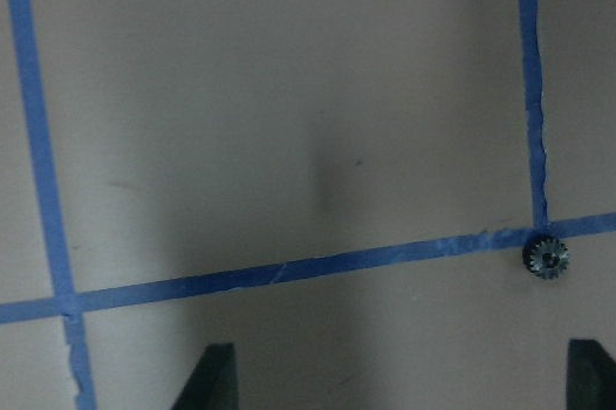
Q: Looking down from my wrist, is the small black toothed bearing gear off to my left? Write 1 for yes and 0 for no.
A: 0
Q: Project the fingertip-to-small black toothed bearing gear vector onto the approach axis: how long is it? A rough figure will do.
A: 5 in
